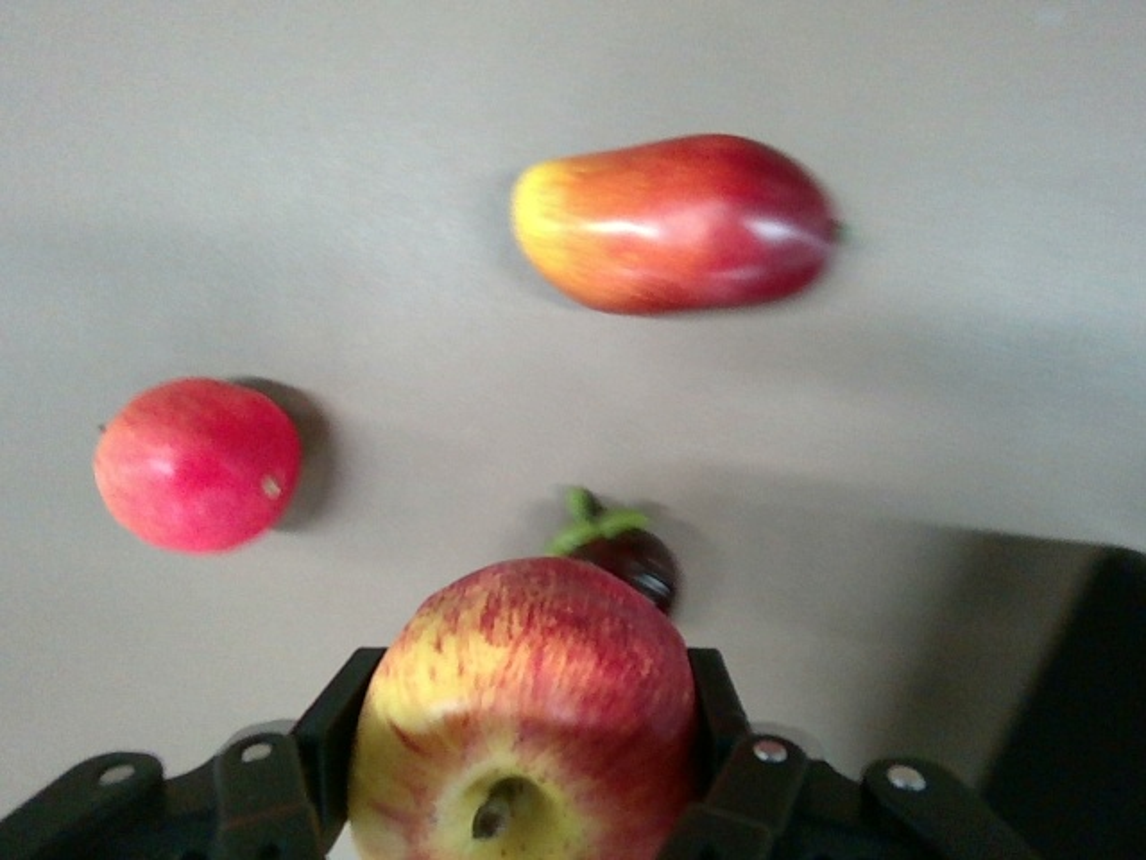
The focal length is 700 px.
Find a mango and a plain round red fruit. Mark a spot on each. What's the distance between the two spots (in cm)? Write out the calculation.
Mango: pixel (675, 224), depth ≈ 24.1 cm
Plain round red fruit: pixel (197, 461), depth ≈ 27.4 cm
Difference in the image plane ≈ 20.3 cm
Depth difference = 27.4 − 24.1 = 3.3 cm
Distance = √(difference in the image plane² + depth difference²) = √(20.3² + 3.3²) = 20.6 cm
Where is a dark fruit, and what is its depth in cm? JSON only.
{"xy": [616, 547], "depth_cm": 28.6}
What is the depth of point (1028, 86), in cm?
26.6
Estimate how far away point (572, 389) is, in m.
0.315
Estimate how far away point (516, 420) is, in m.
0.321
